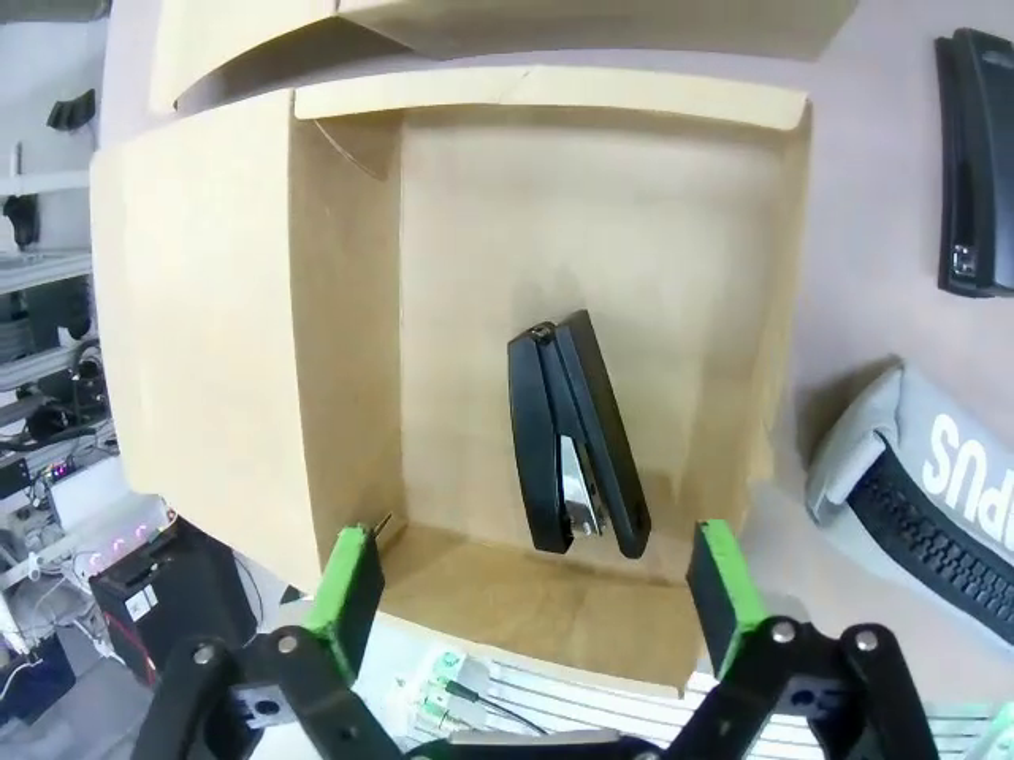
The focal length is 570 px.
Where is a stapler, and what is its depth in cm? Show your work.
Position in the image: (574, 436)
Edges: (537, 325), (592, 532)
Span in pixels = √((592 - 537)² + (532 - 325)²) = 214 px
Real span ≈ 10.4 cm
Distance = focal length · real span / span in pixels = 570 · 10.4 / 214 = 27.7 cm
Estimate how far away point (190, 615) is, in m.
1.625
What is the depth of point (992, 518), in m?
0.189
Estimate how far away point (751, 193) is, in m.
0.221
